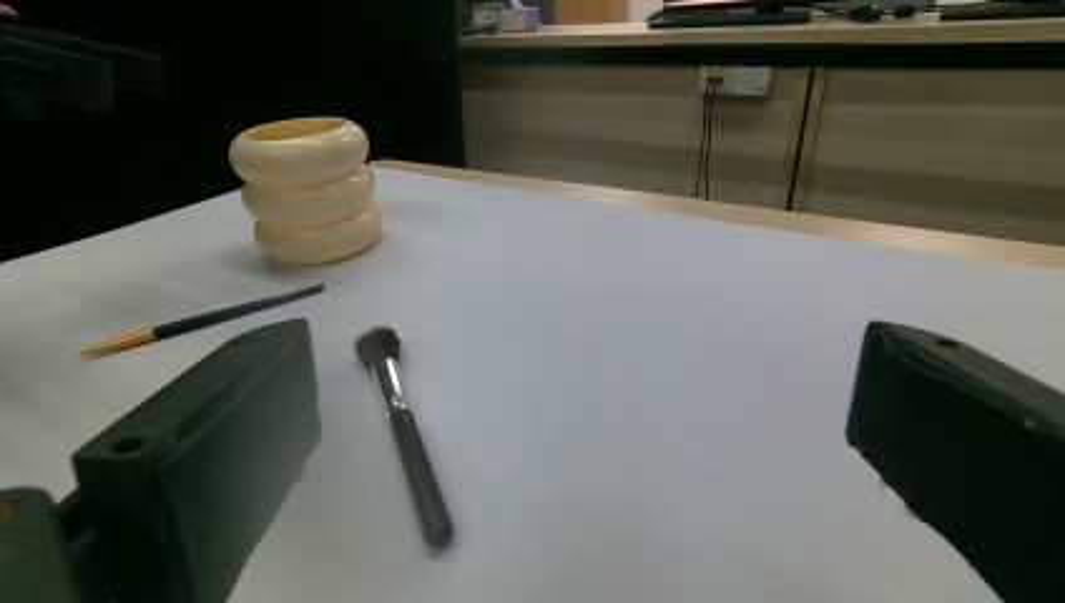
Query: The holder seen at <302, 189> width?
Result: 9.7 cm wide.
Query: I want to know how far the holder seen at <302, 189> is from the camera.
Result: It's roughly 39.9 cm from the lens.
